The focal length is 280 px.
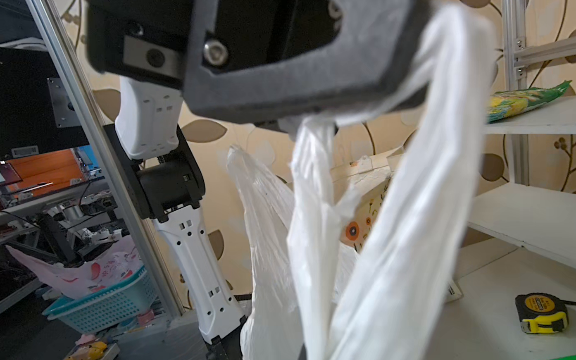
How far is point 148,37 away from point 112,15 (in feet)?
0.035

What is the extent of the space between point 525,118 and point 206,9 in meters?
0.490

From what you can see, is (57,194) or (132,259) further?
(132,259)

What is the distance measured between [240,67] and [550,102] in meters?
0.579

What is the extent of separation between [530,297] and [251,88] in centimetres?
61.9

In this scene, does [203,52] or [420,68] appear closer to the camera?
[420,68]

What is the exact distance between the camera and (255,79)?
2.98 inches

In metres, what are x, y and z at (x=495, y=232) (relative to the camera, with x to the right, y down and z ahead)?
(0.365, 0.086, 0.446)

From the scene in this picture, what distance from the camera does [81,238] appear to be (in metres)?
1.156

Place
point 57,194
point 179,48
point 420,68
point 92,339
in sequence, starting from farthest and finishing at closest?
point 57,194 → point 92,339 → point 179,48 → point 420,68

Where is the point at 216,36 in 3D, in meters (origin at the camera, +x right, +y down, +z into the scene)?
(-0.020, -0.039, 0.087)

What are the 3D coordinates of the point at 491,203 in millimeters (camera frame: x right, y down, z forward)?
(428, 47, 534)

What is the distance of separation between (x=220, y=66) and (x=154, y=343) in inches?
32.05

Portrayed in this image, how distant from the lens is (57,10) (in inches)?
26.47

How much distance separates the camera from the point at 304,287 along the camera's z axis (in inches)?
2.80

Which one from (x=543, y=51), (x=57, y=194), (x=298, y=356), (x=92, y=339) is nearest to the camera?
(x=298, y=356)

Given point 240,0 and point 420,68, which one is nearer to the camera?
point 420,68

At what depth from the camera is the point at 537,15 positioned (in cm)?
59.2

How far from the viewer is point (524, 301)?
44.3 cm

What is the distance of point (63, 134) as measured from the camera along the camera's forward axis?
811 millimetres

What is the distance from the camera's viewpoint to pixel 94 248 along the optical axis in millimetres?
1164

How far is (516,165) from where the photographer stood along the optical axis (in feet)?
2.234

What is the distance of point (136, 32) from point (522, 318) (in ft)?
2.006
